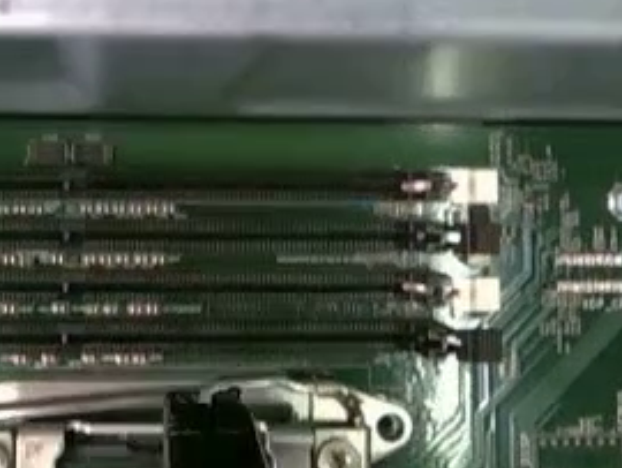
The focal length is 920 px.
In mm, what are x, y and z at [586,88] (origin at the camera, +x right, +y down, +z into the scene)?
(46, -25, 161)

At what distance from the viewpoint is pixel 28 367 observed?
0.18 m

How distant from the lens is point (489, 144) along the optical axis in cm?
20.5

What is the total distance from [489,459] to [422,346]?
3.0 centimetres

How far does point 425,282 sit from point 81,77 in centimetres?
8.6

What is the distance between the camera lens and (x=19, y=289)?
0.603ft

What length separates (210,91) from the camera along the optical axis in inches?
6.30

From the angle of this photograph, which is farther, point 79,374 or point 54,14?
point 79,374

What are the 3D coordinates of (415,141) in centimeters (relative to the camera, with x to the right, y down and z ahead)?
(2.2, -2.0, 20.0)

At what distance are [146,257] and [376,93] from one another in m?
0.06

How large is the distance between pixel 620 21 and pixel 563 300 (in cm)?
17.1

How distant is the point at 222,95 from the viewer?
6.45 inches

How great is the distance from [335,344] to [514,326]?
40 mm

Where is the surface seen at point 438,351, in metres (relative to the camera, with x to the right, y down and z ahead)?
(0.025, 0.023, 0.191)

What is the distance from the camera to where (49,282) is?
0.18m

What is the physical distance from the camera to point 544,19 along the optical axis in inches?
1.76

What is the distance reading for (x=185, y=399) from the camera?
0.560ft

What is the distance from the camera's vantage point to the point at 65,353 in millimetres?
187
